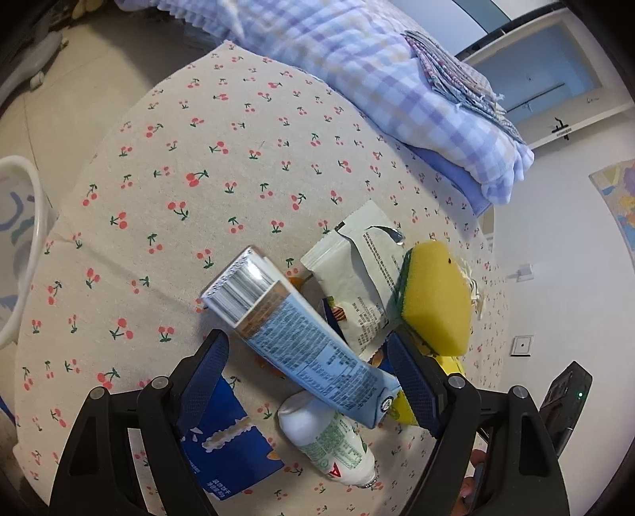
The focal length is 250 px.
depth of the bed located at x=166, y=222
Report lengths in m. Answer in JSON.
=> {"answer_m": 0.146}
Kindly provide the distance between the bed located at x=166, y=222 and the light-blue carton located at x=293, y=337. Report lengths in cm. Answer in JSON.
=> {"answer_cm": 11.8}
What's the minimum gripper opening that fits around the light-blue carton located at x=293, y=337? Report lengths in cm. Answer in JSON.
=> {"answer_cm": 3.0}
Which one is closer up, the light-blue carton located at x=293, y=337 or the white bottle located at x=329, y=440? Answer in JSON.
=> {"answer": "light-blue carton"}
